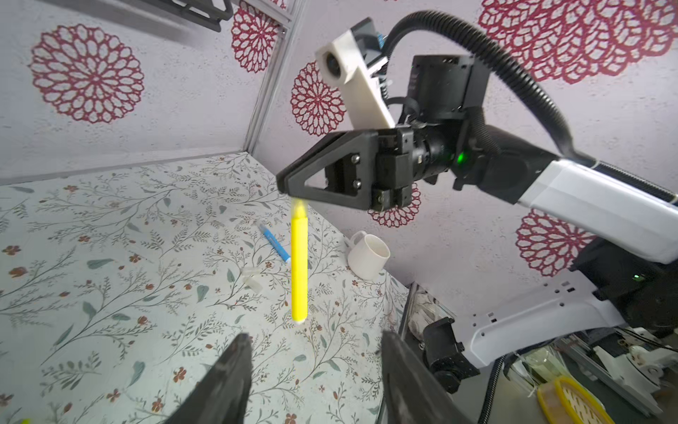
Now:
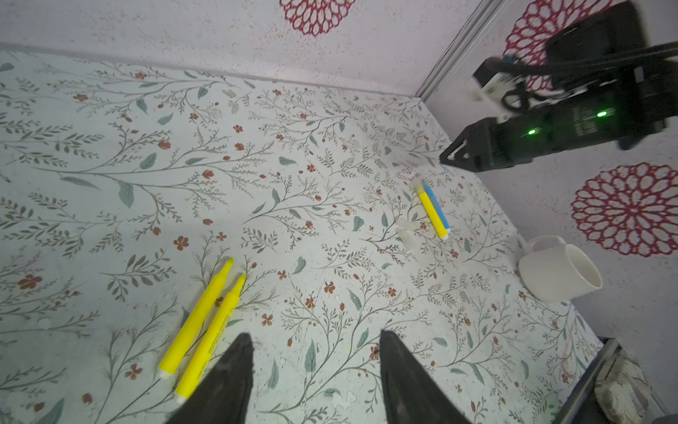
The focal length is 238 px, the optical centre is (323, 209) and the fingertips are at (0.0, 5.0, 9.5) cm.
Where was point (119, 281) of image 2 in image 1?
out of view
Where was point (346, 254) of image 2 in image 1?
[193, 330]
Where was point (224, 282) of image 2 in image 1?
out of view
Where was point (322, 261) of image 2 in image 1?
[166, 351]
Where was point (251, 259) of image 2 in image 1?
[62, 402]
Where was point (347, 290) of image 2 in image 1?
[201, 366]
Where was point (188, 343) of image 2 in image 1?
out of view
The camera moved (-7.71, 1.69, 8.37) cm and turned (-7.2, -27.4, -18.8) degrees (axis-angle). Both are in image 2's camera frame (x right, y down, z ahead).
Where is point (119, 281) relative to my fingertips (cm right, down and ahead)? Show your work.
Same point in image 1: out of view, so can't triangulate
Estimated depth: about 24.1 cm
Right of the camera: about -20.6 cm
Down from the camera: about 6.8 cm
From the fingertips = (right, down, depth) - fingertips = (-20.6, 6.8, 24.1) - (0.0, 5.0, 9.5) = (-20.6, 1.8, 14.6) cm
Would the fingertips close on that exact spot? no
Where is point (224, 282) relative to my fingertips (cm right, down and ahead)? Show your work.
Same point in image 1: out of view, so can't triangulate
Estimated depth: about 26.6 cm
Right of the camera: about -11.0 cm
Down from the camera: about 7.7 cm
From the fingertips = (right, down, depth) - fingertips = (-11.0, 7.7, 26.6) - (0.0, 5.0, 9.5) = (-11.0, 2.7, 17.1) cm
Would the fingertips close on that exact spot? no
